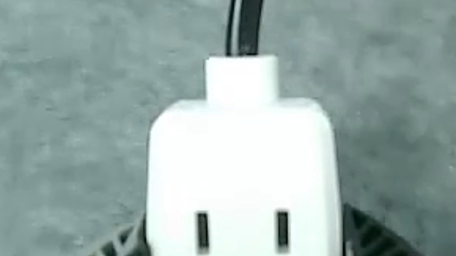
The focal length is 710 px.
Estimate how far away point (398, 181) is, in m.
0.197
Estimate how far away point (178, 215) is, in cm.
10.9
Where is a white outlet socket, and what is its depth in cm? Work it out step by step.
Location: (241, 148)
Opposite edges: (147, 237), (340, 237)
Size in the image = 340 - 147 = 193 px
Real size ~ 3.0 cm
Distance from the camera = focal length * real size / size in the image = 710 * 3.0 / 193 = 11.0 cm
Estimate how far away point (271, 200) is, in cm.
10.8
